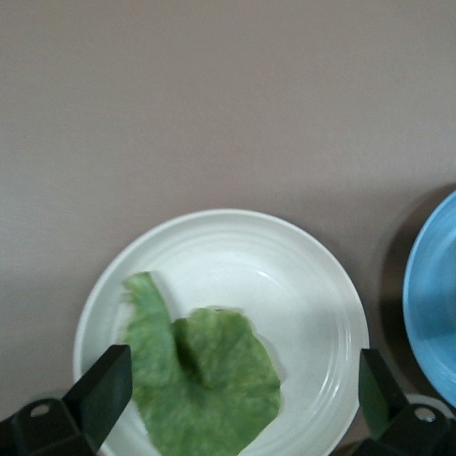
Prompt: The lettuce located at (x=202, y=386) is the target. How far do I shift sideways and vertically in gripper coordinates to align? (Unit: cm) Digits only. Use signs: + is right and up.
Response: -4, -6

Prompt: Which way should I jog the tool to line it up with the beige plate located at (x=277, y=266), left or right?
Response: right

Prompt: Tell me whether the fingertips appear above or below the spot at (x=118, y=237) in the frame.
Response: below

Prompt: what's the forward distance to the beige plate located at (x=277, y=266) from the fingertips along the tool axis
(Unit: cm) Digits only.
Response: 12

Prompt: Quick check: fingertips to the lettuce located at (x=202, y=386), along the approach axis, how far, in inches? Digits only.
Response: 4

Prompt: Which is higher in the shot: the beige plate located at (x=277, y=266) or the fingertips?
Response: the beige plate located at (x=277, y=266)

